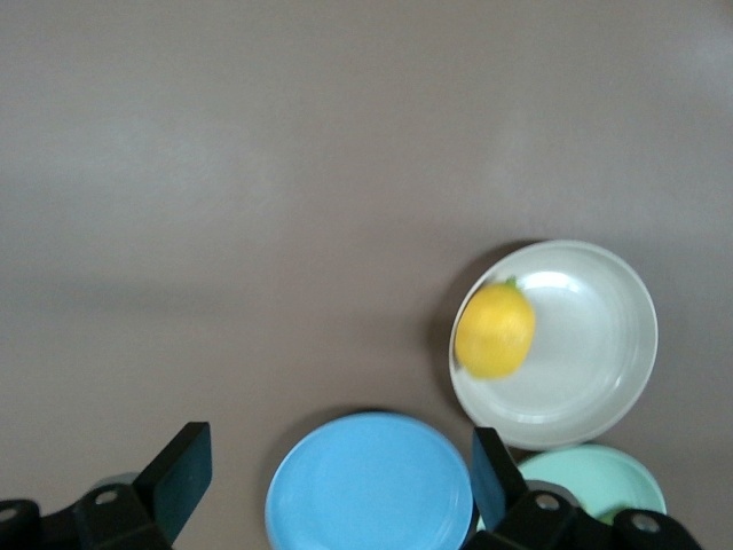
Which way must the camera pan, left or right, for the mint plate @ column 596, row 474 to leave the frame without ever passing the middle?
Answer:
Left.
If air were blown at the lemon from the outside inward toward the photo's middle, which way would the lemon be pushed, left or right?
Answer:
Left.
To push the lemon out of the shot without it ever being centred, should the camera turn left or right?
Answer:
Left.
